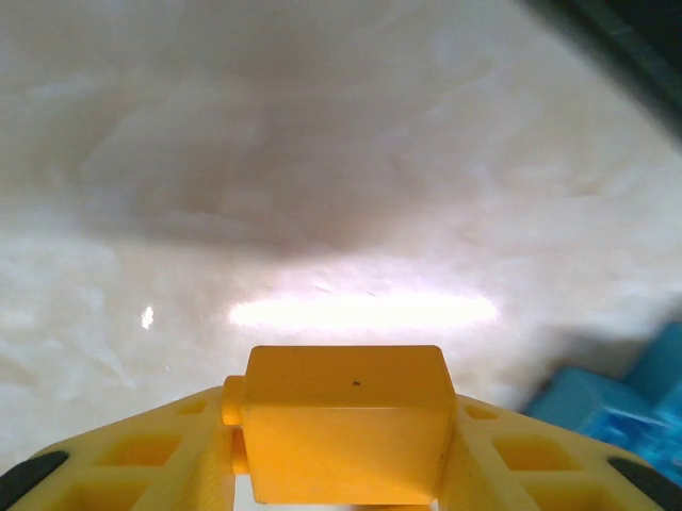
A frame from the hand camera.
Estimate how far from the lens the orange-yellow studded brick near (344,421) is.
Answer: 2.9 inches
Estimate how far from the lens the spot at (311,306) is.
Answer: 5.1 inches
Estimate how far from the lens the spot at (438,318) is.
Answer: 5.4 inches
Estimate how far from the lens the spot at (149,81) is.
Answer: 3.7 inches
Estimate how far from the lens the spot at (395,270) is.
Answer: 5.0 inches
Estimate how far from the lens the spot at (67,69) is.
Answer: 3.6 inches
